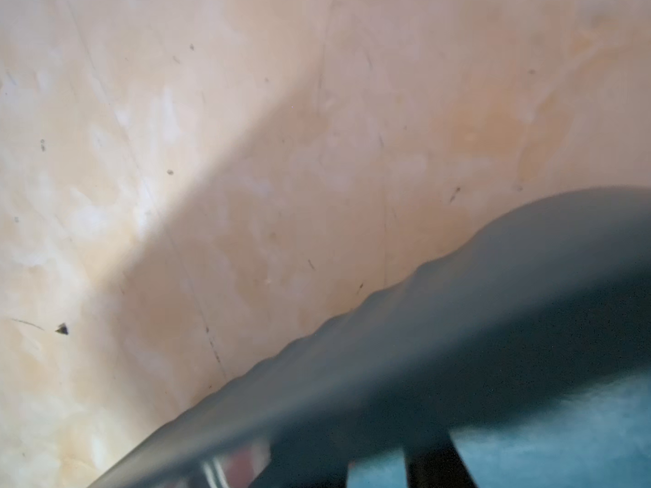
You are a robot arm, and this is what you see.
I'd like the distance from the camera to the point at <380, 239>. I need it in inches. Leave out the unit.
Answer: 3.5
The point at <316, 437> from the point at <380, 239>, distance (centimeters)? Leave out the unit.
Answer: 5.0
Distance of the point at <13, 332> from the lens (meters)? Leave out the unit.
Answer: 0.184
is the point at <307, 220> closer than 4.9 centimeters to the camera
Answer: no
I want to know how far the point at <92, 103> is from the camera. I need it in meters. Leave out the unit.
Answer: 0.118
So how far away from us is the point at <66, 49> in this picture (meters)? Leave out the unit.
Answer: 0.115
